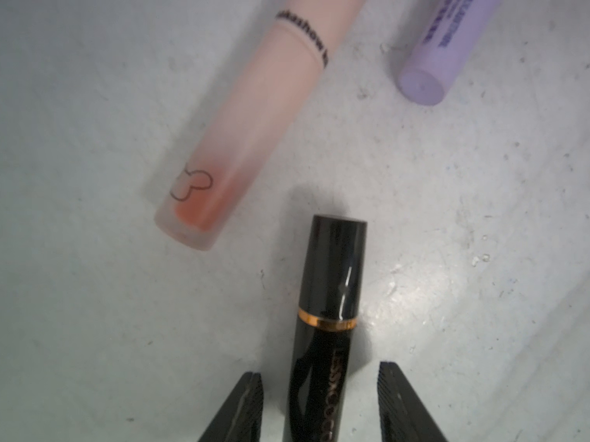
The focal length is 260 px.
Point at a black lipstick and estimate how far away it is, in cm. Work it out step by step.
Pixel: (327, 305)
Opposite edges: (294, 337), (351, 344)
Size in the image = sqrt((351 - 294)**2 + (344 - 337)**2) = 57 px
Actual size ~ 1.8 cm
Depth = focal length * actual size / size in the image = 260 * 1.8 / 57 = 8.2 cm
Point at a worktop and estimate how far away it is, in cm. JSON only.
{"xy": [41, 302], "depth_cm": 7.9}
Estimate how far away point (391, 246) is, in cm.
9.6
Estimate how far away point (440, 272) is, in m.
0.101
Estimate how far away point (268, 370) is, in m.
0.094
